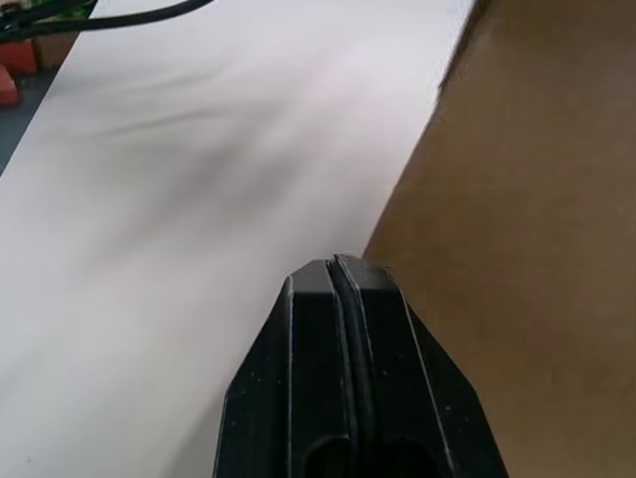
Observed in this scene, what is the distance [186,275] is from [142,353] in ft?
0.115

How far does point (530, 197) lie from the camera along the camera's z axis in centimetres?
8.0

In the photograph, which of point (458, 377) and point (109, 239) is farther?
point (109, 239)

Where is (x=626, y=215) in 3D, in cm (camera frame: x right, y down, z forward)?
(4.5, -0.3, 7.6)

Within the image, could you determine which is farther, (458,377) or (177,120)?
(177,120)

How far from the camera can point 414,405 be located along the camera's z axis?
61 mm

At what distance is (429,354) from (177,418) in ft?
0.304

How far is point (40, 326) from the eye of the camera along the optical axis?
0.495 feet

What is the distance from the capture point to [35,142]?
221mm

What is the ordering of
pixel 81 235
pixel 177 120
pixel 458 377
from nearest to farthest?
pixel 458 377 → pixel 81 235 → pixel 177 120

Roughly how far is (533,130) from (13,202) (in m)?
0.187

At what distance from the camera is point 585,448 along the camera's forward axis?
0.292 feet

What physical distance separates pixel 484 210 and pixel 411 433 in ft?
0.132

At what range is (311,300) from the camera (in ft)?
0.241

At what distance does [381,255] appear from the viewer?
3.70 inches

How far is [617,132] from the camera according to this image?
2.91 inches

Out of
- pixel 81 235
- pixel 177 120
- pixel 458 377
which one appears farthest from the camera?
pixel 177 120

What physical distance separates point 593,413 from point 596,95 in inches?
2.04

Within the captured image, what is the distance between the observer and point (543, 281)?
8.3cm

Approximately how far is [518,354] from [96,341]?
0.119m

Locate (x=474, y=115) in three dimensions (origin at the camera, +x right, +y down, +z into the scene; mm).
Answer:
(23, -18, 77)

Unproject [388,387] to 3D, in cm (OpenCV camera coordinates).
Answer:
(0.8, 1.8, 6.2)

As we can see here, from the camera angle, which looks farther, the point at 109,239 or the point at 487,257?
the point at 109,239
